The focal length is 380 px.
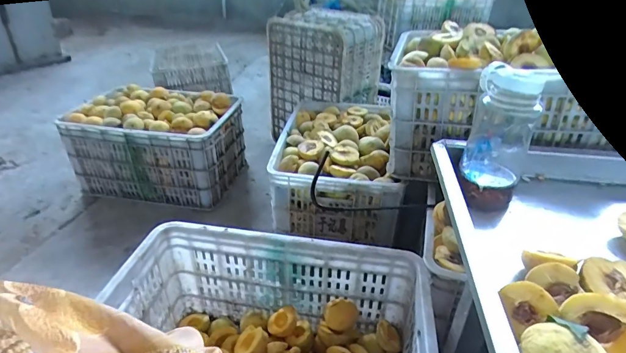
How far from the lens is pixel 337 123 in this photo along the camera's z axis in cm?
127.6

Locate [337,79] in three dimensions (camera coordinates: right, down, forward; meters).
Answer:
(0.089, -0.350, 1.365)

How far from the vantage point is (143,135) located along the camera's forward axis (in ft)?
3.86

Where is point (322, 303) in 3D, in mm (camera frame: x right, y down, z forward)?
(20, 269, 803)

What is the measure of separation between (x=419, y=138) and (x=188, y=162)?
705 millimetres

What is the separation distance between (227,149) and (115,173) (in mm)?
382

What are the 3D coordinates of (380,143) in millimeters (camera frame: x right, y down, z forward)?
(198, -96, 1110)

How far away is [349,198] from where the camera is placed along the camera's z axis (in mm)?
977

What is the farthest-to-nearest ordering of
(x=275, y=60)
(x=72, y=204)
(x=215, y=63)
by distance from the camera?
(x=215, y=63)
(x=275, y=60)
(x=72, y=204)

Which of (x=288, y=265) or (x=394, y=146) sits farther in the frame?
(x=394, y=146)

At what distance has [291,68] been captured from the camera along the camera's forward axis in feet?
4.87

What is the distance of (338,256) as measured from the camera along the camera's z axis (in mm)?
729

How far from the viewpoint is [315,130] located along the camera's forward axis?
1182 mm

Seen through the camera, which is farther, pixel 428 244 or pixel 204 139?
pixel 204 139

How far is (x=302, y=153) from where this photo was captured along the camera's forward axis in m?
1.06

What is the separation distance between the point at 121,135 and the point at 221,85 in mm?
768

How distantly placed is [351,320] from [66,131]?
1.11 meters

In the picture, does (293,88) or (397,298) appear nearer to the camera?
(397,298)

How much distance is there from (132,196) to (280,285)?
2.531ft

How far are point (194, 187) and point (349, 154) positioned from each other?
53.5 centimetres

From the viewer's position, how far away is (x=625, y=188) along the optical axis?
680 millimetres

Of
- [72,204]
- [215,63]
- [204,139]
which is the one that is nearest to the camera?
[204,139]

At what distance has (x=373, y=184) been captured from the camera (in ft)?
3.06
